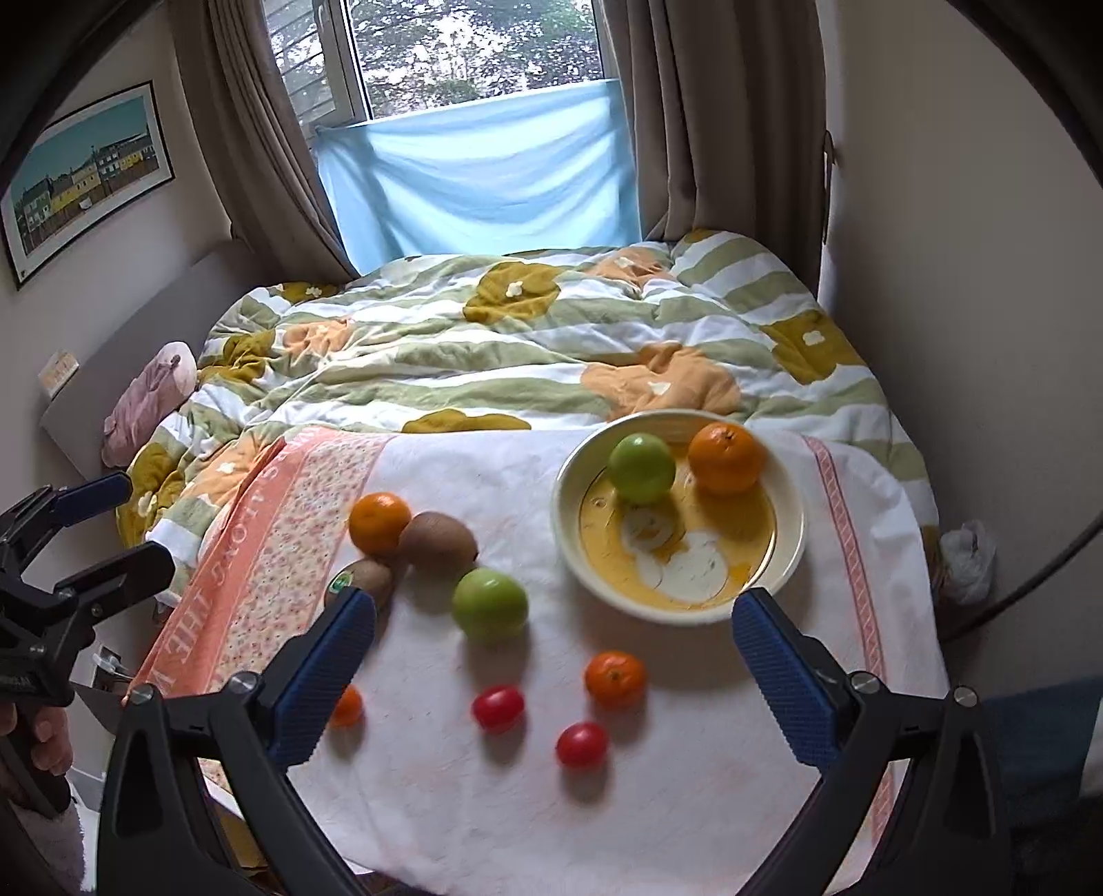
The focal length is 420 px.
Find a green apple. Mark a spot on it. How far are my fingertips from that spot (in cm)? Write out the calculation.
Where the fingertips would meet: pixel (555, 588), depth ≈ 12.9 cm
Green apple: pixel (488, 602), depth ≈ 25.9 cm
Forward = object depth − fingertip depth = 25.9 − 12.9 = 13.0 cm
Right of the fingertips ≈ -4.2 cm
Down from the fingertips ≈ 4.6 cm
Total distance = √(forward² + right² + down²) = √(13.0² + (-4.2)² + 4.6²) = 14.4 cm
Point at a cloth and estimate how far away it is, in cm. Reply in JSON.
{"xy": [534, 169], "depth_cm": 117.0}
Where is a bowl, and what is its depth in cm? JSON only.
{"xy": [675, 427], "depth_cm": 36.4}
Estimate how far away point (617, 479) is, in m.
0.323
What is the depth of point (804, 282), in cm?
111.7
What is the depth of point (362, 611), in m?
0.099
